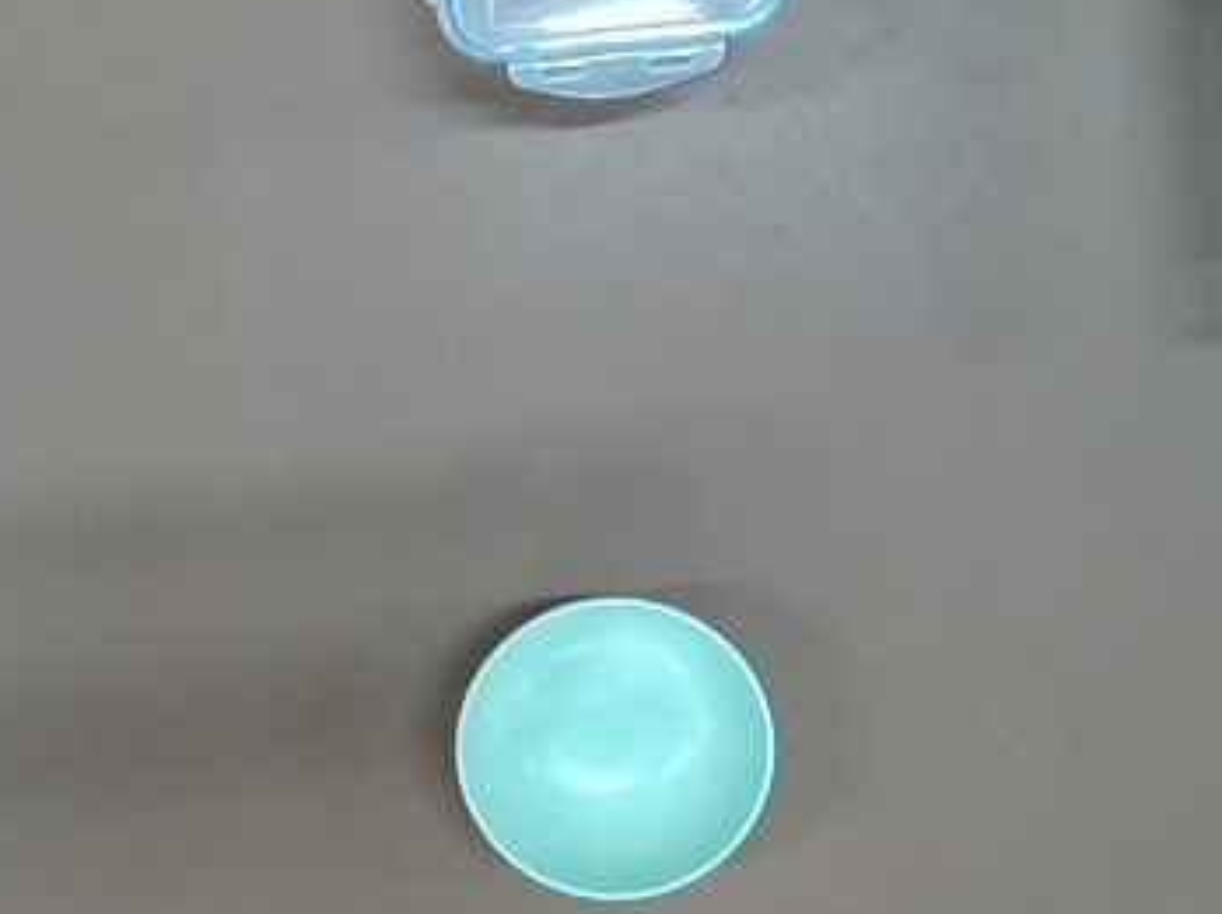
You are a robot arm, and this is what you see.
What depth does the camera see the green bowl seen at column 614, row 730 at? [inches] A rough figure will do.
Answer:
Its depth is about 24 inches.
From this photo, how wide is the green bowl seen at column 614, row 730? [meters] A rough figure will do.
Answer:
I'd say 0.13 meters.
